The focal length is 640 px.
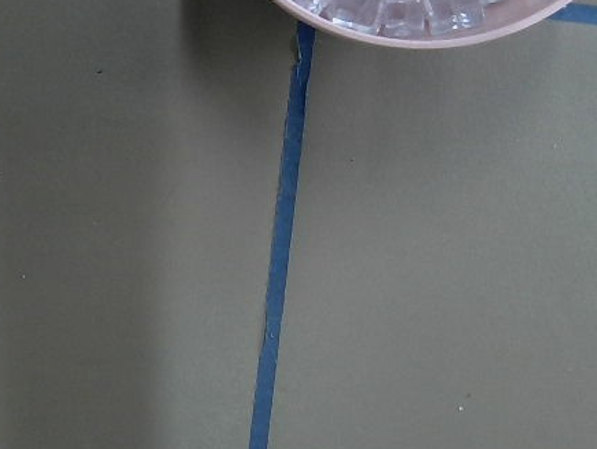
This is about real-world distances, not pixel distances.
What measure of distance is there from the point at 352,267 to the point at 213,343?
90 millimetres

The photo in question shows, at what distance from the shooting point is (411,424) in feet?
1.245

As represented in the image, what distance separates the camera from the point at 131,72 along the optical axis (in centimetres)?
34.1

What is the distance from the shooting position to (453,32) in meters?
0.290

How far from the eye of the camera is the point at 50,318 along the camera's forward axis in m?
0.353

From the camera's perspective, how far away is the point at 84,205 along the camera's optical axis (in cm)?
34.8

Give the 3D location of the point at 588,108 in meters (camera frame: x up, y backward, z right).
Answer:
(0.065, -0.367, 0.162)

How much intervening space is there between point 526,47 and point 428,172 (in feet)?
0.287

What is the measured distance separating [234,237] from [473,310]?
14.3 cm

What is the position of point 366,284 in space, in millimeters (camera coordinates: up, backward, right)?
(-34, -367, 38)

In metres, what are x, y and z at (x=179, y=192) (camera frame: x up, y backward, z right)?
(0.018, -0.352, -0.067)

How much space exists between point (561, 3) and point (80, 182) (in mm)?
251

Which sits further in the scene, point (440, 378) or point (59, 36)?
point (440, 378)

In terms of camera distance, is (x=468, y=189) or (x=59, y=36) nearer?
(x=59, y=36)

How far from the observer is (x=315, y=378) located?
371mm

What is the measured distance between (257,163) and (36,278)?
141mm

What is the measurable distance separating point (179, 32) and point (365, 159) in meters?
0.125

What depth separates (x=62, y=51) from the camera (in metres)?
0.336

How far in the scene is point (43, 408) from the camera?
0.358 m

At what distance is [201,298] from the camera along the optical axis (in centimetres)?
36.0
